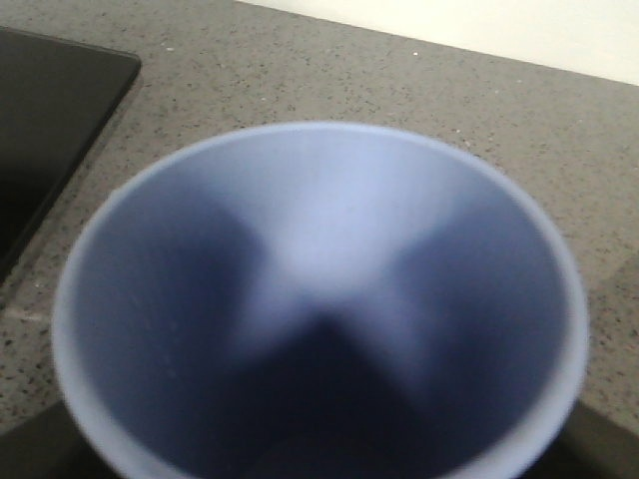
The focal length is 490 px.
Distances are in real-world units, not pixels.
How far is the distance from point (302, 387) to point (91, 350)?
75 mm

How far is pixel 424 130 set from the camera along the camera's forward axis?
312 mm

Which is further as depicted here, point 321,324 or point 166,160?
point 321,324

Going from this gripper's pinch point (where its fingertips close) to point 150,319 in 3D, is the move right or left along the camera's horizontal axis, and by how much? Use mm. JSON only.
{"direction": "left", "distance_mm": 33}

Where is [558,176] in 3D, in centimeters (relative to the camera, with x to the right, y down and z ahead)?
(14.6, -3.3, 30.5)

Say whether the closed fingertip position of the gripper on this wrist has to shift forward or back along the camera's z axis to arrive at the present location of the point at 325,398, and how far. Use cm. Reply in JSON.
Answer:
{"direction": "forward", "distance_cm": 2.5}

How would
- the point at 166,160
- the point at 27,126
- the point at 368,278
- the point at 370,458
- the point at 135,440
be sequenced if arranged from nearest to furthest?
the point at 135,440
the point at 166,160
the point at 368,278
the point at 370,458
the point at 27,126

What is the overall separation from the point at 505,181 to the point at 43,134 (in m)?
0.24

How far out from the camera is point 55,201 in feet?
0.75

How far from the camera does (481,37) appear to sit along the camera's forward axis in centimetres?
38.7

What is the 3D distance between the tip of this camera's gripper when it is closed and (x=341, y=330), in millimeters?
13

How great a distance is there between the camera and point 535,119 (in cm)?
34.2

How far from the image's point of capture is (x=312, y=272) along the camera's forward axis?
0.12 meters

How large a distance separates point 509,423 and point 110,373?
6.0cm

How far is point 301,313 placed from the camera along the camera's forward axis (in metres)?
0.13

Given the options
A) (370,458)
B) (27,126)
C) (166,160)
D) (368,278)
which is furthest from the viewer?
(27,126)

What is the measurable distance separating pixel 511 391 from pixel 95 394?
61mm

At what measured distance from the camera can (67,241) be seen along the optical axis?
21.6 centimetres

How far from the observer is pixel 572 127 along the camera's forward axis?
343 mm

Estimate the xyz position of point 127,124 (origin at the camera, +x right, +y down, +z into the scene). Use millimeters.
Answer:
(-108, -58, 270)

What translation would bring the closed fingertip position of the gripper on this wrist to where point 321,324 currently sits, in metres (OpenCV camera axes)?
(-0.001, -0.007, 0.011)

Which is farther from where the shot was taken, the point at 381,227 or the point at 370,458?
the point at 370,458

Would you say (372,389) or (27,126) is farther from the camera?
(27,126)

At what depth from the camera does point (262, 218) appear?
0.375 feet

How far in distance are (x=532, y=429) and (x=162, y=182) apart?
0.07 metres

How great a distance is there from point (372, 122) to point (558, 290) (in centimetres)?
24.4

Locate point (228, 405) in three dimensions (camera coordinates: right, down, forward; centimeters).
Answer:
(-1.8, 3.3, 9.0)
